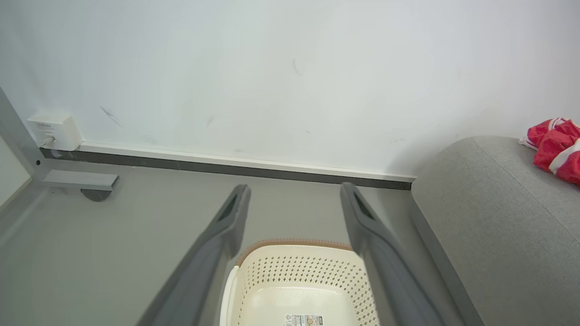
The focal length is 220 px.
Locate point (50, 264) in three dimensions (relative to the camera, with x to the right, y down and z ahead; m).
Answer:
(-0.524, 0.201, 0.454)

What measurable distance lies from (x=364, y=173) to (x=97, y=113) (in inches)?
32.68

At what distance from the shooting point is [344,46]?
0.514m

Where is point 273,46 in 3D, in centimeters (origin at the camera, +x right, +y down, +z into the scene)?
(-3.8, -29.2, 50.5)

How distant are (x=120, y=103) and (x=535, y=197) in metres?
0.955

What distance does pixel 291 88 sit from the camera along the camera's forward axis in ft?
1.885

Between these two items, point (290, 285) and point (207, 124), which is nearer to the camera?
point (290, 285)

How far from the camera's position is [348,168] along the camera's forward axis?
0.779 meters

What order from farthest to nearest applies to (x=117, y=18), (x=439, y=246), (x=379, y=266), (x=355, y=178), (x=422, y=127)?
1. (x=355, y=178)
2. (x=422, y=127)
3. (x=439, y=246)
4. (x=117, y=18)
5. (x=379, y=266)

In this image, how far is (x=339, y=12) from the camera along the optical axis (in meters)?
0.467

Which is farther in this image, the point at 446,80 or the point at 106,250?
the point at 446,80

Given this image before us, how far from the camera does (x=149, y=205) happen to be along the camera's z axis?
609mm

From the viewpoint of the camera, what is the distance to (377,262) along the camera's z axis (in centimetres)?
7.1

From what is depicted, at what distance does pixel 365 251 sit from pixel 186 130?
0.662m

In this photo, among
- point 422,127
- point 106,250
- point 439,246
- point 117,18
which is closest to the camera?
point 117,18

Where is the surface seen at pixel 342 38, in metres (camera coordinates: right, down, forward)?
(0.122, -0.310, 0.501)

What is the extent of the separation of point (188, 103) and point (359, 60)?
0.451 m

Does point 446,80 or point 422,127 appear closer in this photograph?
point 446,80

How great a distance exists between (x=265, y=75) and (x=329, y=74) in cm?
16.0

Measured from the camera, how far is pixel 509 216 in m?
0.413

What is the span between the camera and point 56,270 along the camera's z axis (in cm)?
44.7

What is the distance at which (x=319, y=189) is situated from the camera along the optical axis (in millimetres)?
785

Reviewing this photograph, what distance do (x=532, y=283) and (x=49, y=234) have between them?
39.63 inches
